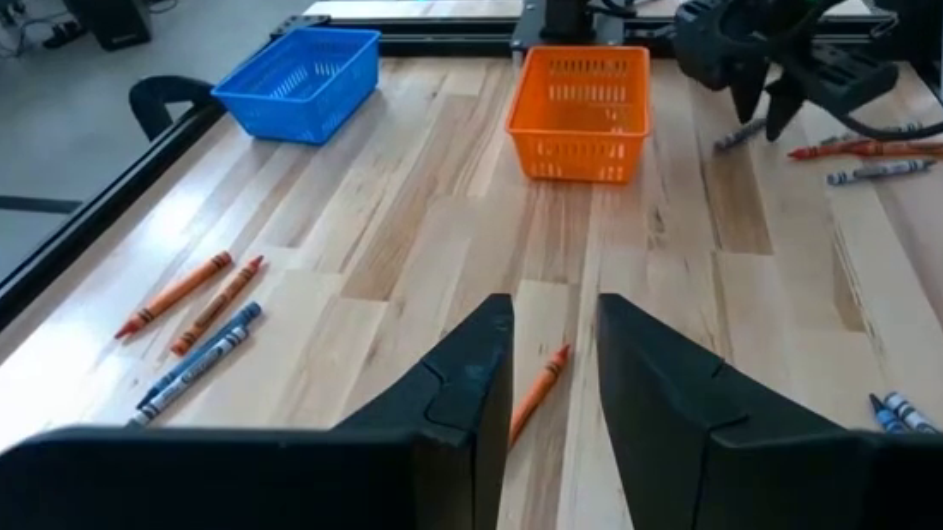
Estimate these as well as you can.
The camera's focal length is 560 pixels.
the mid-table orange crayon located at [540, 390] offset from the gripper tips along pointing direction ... 17.4 cm.
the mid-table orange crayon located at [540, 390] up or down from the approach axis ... Down.
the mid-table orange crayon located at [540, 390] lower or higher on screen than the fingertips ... Lower.
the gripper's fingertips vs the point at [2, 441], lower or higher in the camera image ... Higher.
